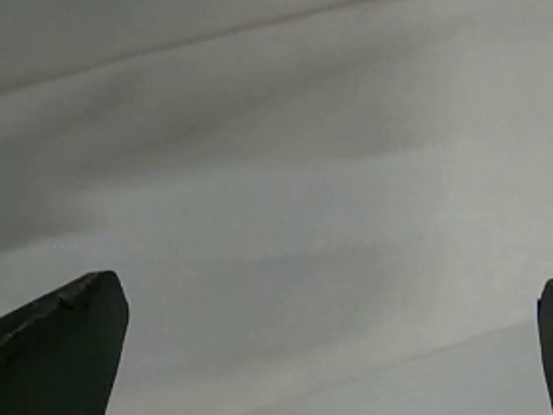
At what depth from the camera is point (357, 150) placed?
0.173m

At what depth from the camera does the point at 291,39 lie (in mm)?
154

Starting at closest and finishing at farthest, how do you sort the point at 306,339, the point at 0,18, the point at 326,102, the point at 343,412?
the point at 0,18
the point at 326,102
the point at 306,339
the point at 343,412

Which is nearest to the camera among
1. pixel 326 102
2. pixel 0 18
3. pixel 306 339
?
pixel 0 18

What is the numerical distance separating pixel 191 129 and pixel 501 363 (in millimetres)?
129

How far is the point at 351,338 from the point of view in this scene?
209 millimetres

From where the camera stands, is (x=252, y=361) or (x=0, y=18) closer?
(x=0, y=18)

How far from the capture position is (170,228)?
6.89 inches

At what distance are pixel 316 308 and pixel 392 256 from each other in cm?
2.4

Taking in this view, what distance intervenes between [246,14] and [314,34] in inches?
0.58

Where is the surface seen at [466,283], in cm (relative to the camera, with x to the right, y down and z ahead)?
(5.2, 2.1, 20.6)

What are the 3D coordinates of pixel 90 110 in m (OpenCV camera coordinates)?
(-0.036, -0.019, 0.154)

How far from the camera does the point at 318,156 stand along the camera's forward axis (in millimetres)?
172

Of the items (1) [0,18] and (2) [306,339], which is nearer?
(1) [0,18]

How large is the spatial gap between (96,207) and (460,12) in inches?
3.45

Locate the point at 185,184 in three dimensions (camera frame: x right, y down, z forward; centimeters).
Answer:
(-1.9, -0.5, 16.9)

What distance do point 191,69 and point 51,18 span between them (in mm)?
27

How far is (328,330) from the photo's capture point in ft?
0.672

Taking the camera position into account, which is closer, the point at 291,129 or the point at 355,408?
the point at 291,129

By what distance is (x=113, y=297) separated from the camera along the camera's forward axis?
15.1cm

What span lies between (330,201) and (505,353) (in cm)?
8.9

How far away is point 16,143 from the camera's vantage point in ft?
0.509

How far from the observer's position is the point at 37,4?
141 mm
